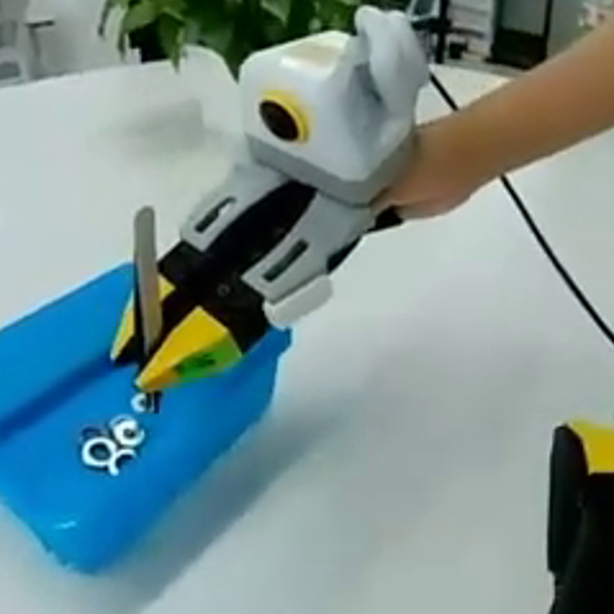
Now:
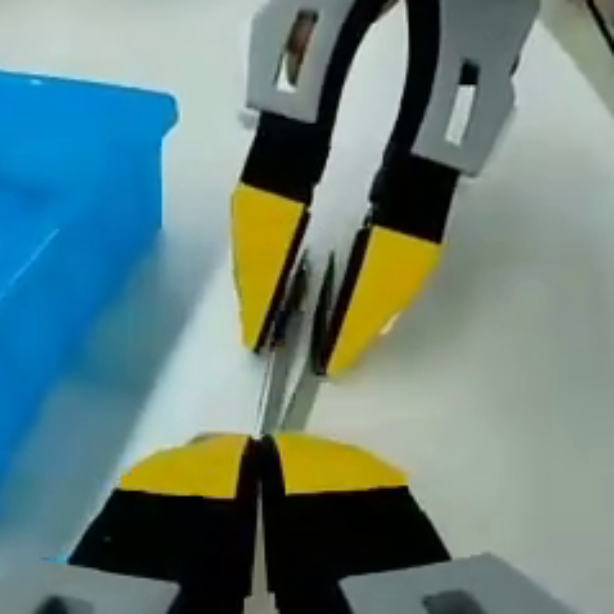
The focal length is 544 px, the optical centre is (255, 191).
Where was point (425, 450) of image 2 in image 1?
[391, 582]
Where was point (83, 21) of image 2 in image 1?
hidden
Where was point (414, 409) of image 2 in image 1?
[396, 556]
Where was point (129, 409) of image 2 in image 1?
[221, 518]
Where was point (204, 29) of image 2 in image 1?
hidden
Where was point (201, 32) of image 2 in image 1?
hidden
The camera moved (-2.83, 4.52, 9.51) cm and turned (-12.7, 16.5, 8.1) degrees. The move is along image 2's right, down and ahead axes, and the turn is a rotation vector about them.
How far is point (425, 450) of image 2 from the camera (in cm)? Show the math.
Match in image 1: (391, 582)
Lens distortion: too large to triangulate
Depth ≈ 13.6 cm
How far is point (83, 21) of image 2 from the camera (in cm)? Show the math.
Match in image 1: hidden, so can't triangulate
Depth ≈ 44.4 cm
